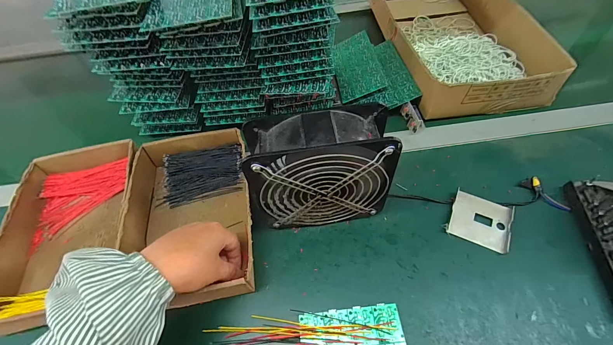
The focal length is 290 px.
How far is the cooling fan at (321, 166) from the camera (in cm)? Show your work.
Endpoints: (241, 163), (398, 163)
Physical span ≈ 17.8 cm
Span in pixels = 398 - 241 = 157 px
Depth = focal length × physical span / span in pixels = 290 × 17.8 / 157 = 32.9 cm
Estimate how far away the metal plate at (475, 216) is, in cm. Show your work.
Endpoints: (451, 211), (511, 232)
Physical span ≈ 8.0 cm
Span in pixels = √((511 - 451)² + (232 - 211)²) = 64 px
Depth = focal length × physical span / span in pixels = 290 × 8.0 / 64 = 36.2 cm
